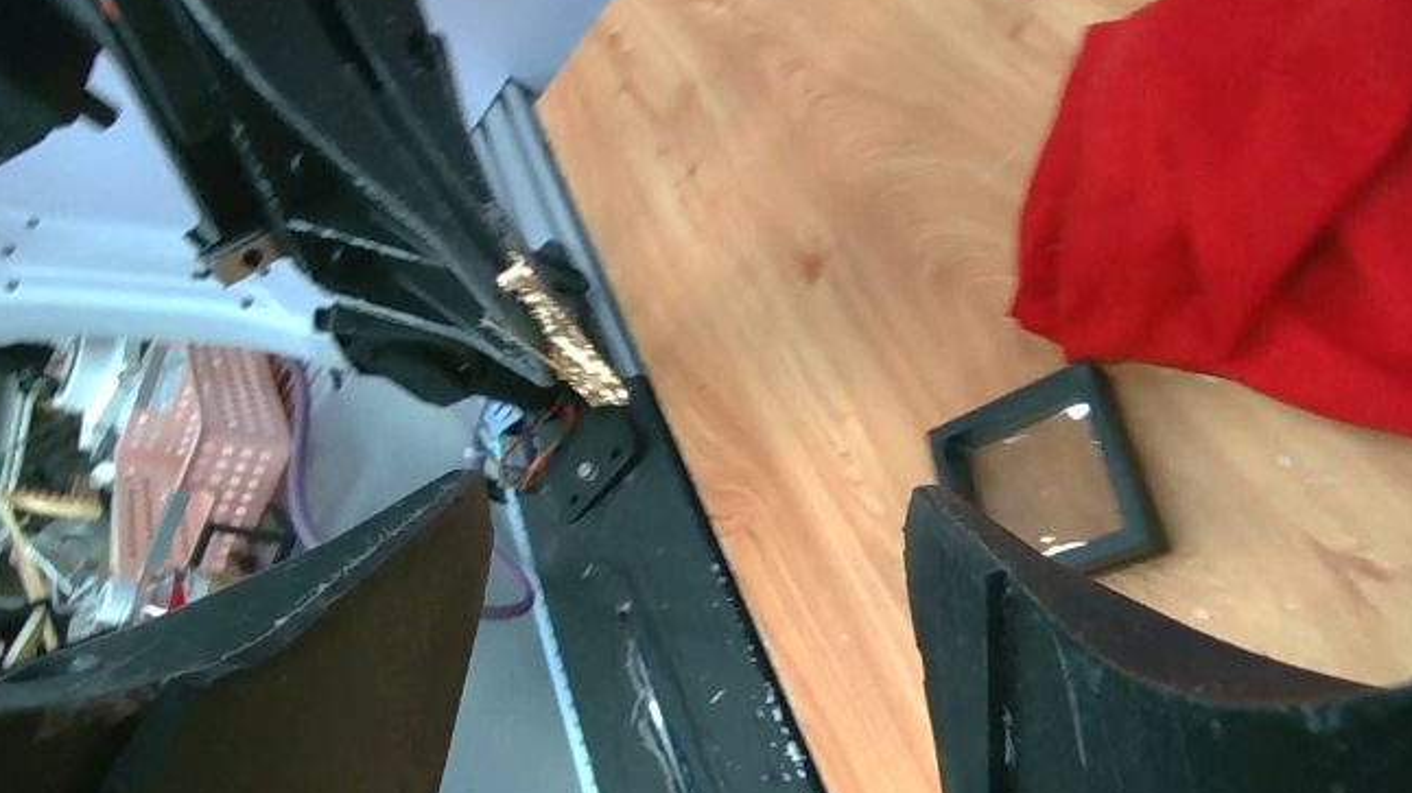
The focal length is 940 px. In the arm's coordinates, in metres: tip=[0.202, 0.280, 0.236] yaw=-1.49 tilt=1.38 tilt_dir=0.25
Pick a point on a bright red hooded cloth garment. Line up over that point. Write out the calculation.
Bright red hooded cloth garment: pixel (1349, 199)
Spot straight below the gripper: (1181, 656)
Gap right in the image ≈ 0.083 m
Gap up in the image ≈ 0.123 m
Image right, in the arm's axes = (cos(yaw), sin(yaw)) = (cos(-1.49), sin(-1.49)) = (0.081, -0.997)
Image up, in the arm's axes = (-sin(yaw), cos(yaw)) = (0.997, 0.081)
Move = gap right × image right + gap up × image up = 0.083 × (0.081, -0.997) + 0.123 × (0.997, 0.081) = (0.129, -0.073) m
New position = tip + move = (0.202, 0.280) + (0.129, -0.073) = (0.331, 0.207) m
Distance to move = √(0.129² + (-0.073)²) = 0.148 m
Lined up to begin with (within 0.02 m)? 0.148 ≥ 0.02, so no
